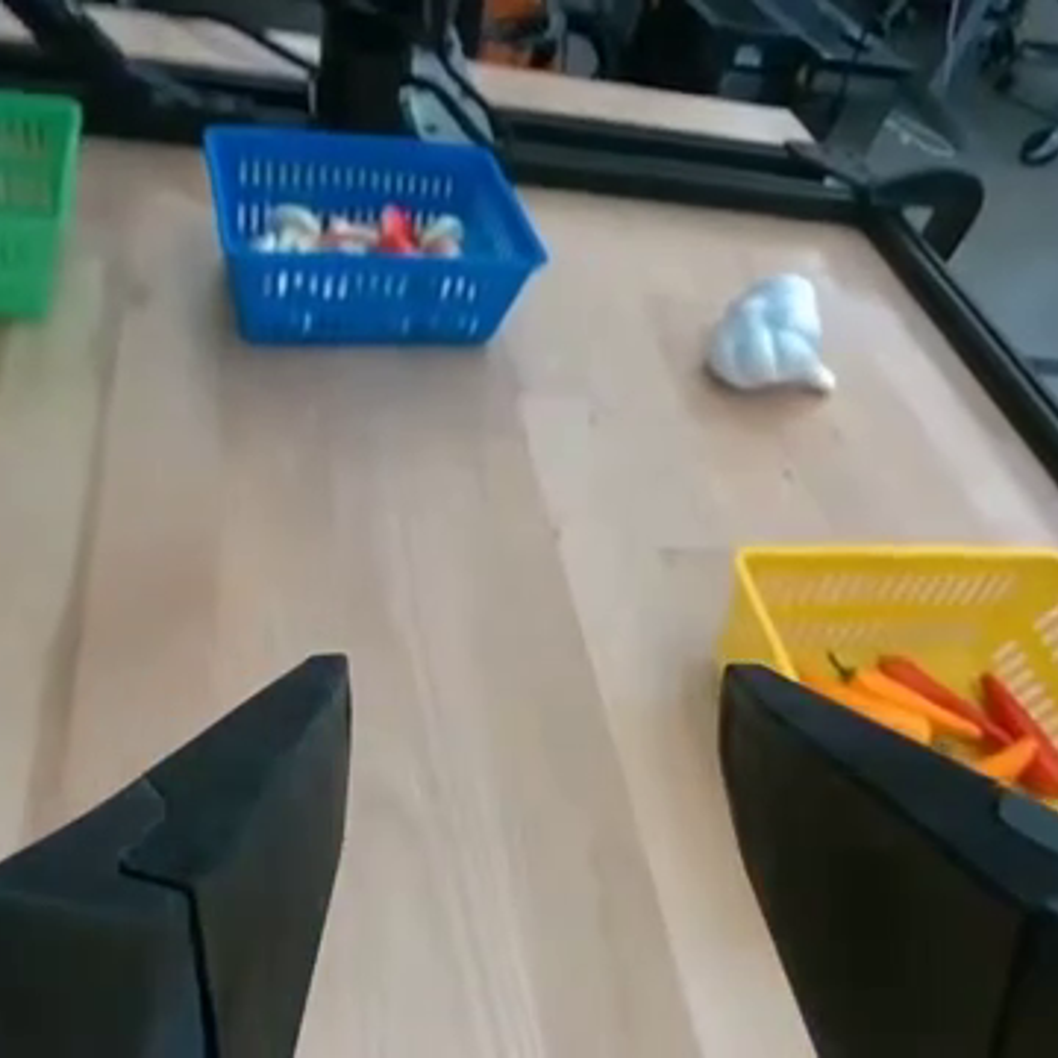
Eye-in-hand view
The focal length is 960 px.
Would a computed width ratio of the blue tray @ <312, 298> over the garlic bulb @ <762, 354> below one be a mistake?
Yes.

If your backpack had only a little room left, which would be harder to squeeze in: the blue tray @ <312, 298> or the garlic bulb?
The blue tray.

Rotating the image by a half turn, which half holds the garlic bulb, left or right?
Left.

Where would the blue tray @ <312, 298> land, top or bottom, once the image is given a quarter-turn counterclockwise?
Bottom.

